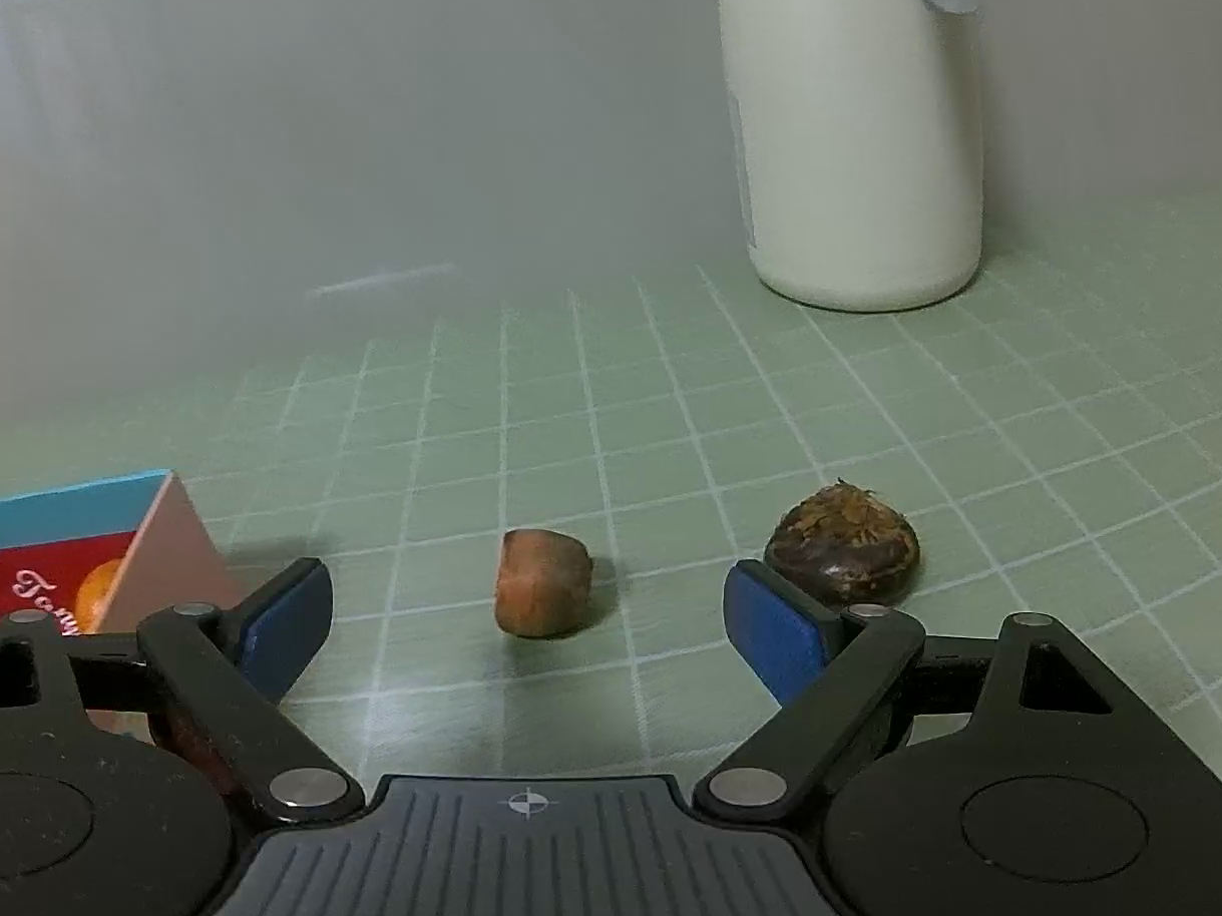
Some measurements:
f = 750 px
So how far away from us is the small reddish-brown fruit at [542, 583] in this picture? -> The camera is 19.2 cm from the small reddish-brown fruit at [542, 583].
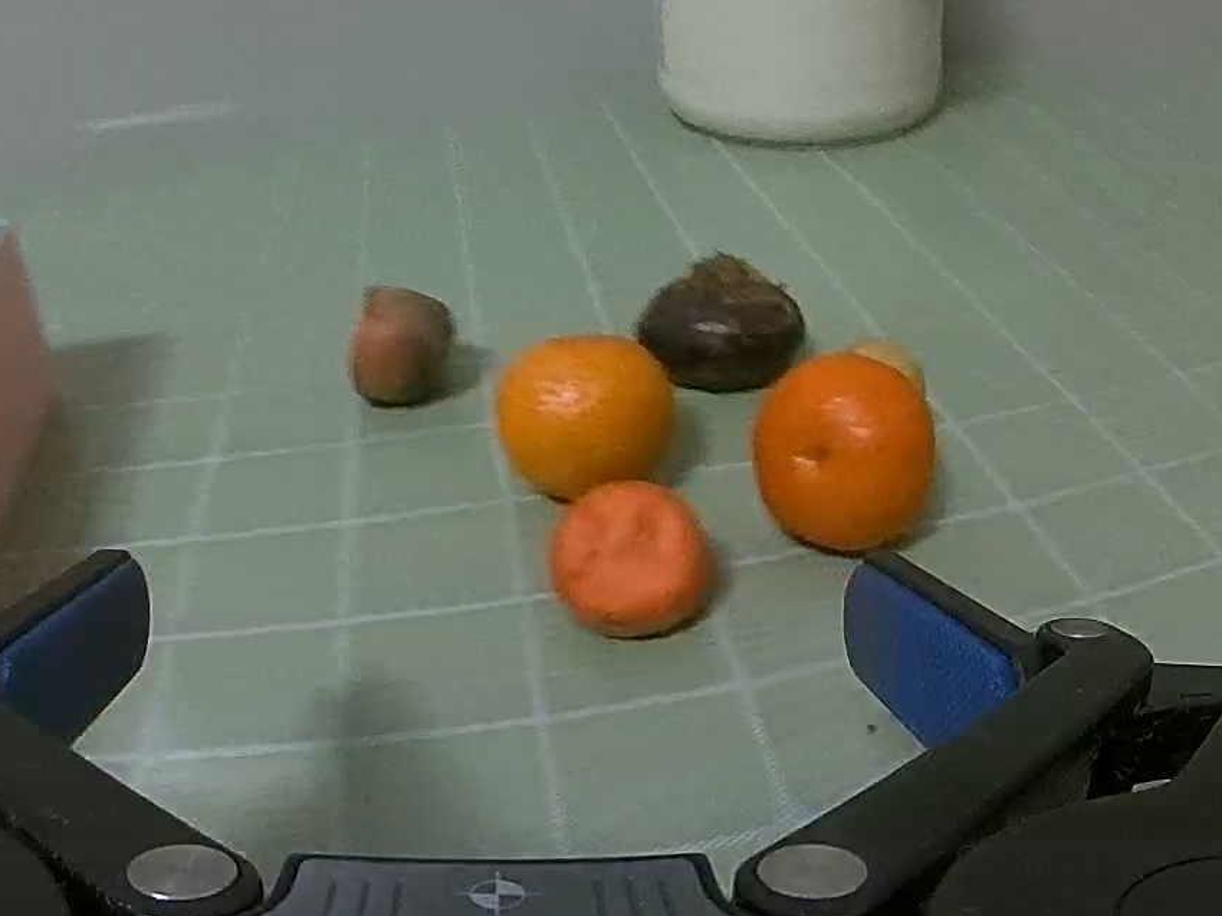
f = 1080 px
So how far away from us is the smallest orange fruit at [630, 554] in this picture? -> The camera is 19.4 cm from the smallest orange fruit at [630, 554].
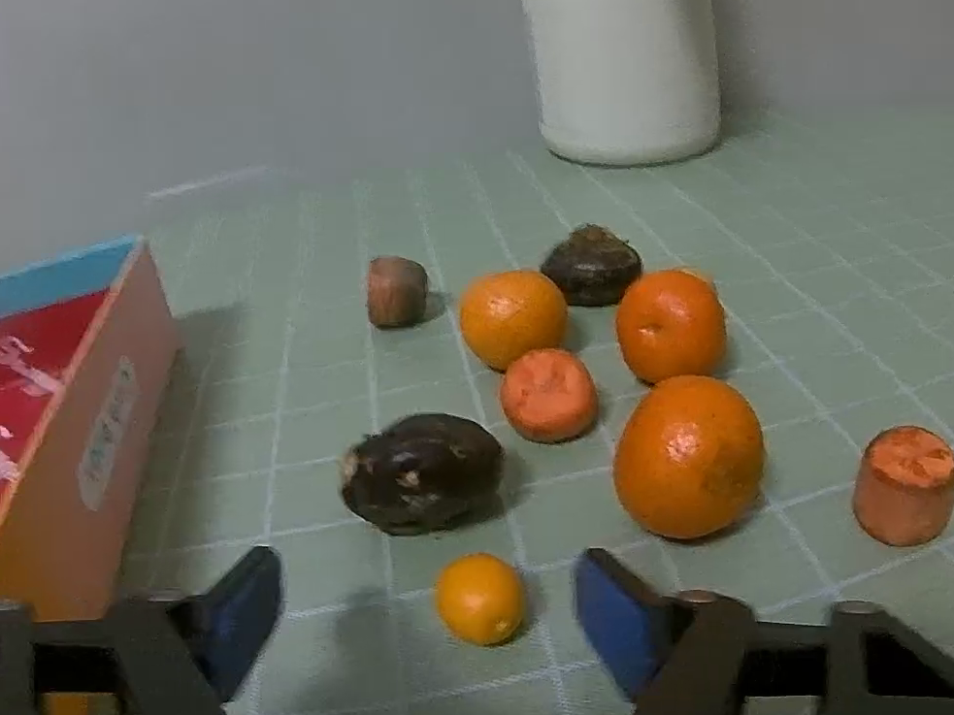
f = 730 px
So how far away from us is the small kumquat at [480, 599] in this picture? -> The camera is 17.0 cm from the small kumquat at [480, 599].
